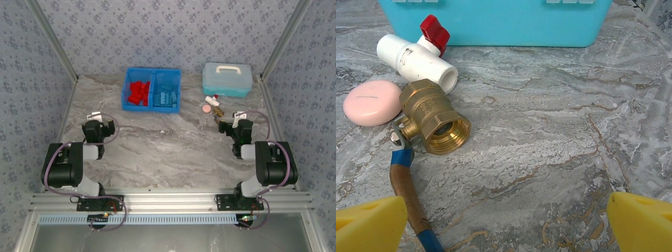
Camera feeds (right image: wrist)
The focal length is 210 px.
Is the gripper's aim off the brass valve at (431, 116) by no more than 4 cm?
nope
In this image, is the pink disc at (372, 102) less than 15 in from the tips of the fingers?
yep
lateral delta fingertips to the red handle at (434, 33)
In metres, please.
0.067 m to the left, roughly.
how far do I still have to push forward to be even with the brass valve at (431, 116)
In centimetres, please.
6.7 cm more.
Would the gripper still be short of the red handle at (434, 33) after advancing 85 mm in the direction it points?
yep
